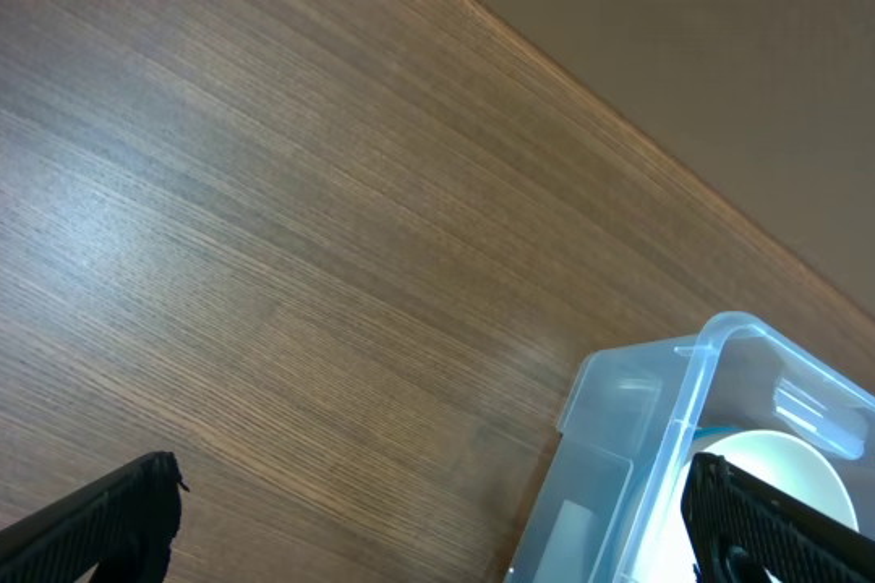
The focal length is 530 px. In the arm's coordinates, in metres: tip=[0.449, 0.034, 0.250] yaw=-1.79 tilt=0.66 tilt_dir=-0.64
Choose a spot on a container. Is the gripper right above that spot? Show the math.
Container: at (731, 378)
Spot straight below the gripper: (310, 396)
Error right in the picture ≈ 0.256 m
Error up in the picture ≈ 0.015 m
Picture right, in the arm's axes = (cos(yaw), sin(yaw)) = (cos(-1.79), sin(-1.79)) = (-0.217, -0.976)
Picture up, in the arm's axes = (-sin(yaw), cos(yaw)) = (0.976, -0.217)
Move = error right × picture right + error up × picture up = 0.256 × (-0.217, -0.976) + 0.015 × (0.976, -0.217) = (-0.041, -0.253) m
Goal = tip + move = (0.449, 0.034) + (-0.041, -0.253) = (0.408, -0.219) m
Distance to move = √((-0.041)² + (-0.253)²) = 0.256 m
Lined up (within 0.02 m)? 0.256 ≥ 0.02, so no
